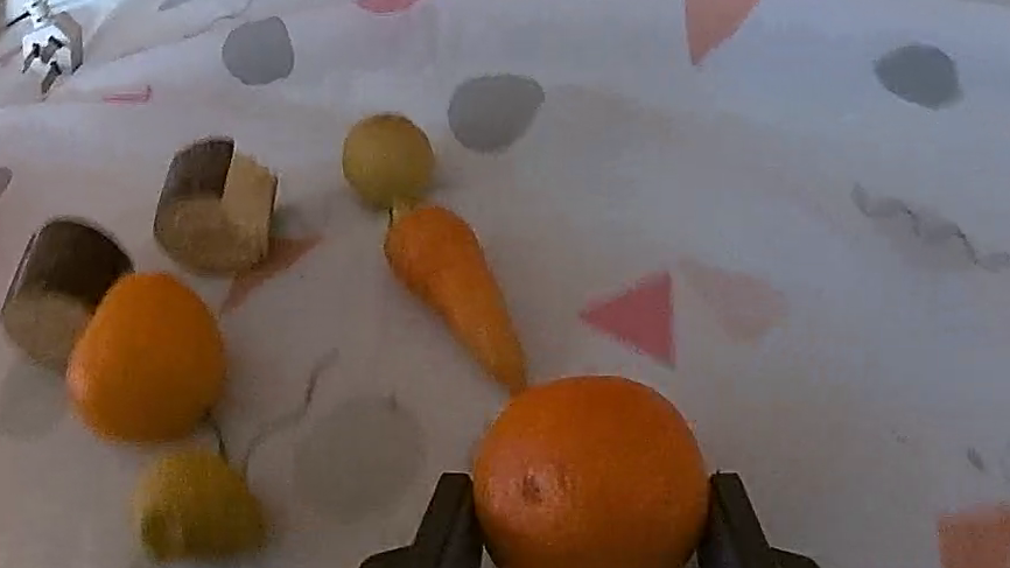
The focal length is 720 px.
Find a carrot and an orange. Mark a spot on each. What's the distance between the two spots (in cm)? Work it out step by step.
Carrot: pixel (430, 247), depth ≈ 16.4 cm
Orange: pixel (587, 468), depth ≈ 10.0 cm
Offset across the image ≈ 5.1 cm
Depth offset = 16.4 - 10.0 = 6.4 cm
Total distance = sqrt(offset across the image^2 + depth offset^2) = sqrt(5.1^2 + 6.4^2) = 8.2 cm
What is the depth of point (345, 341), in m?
0.17
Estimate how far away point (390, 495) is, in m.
0.14
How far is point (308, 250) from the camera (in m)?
0.19
